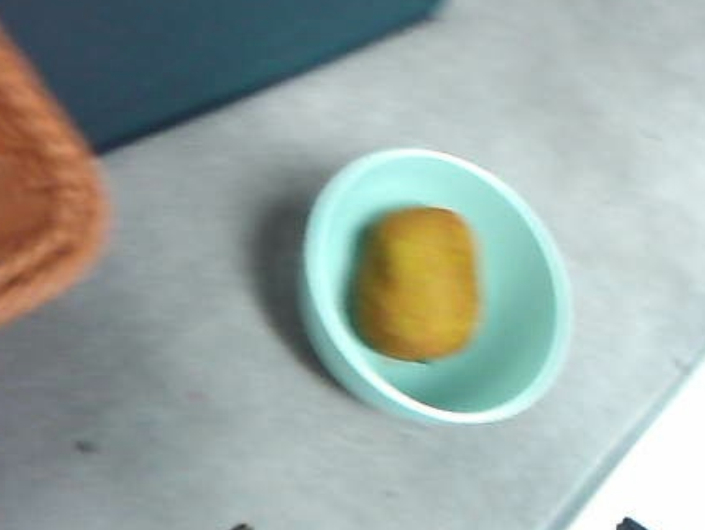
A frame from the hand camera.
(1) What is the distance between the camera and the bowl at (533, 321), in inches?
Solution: Close to 13.2in.
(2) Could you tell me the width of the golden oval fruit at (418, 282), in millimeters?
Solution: Best guess: 55mm.
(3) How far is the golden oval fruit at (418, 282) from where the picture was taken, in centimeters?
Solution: I'd estimate 31.6cm.
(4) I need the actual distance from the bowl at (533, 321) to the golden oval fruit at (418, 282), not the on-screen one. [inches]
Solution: My estimate is 2.2in.
